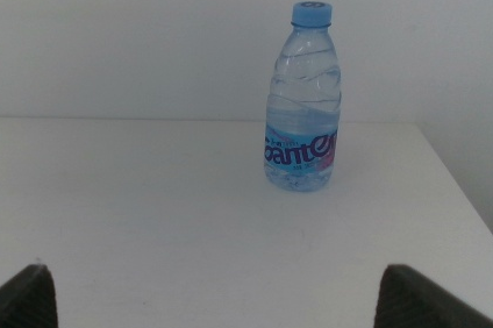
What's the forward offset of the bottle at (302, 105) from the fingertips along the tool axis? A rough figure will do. 0.34 m.
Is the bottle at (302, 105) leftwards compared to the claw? No.
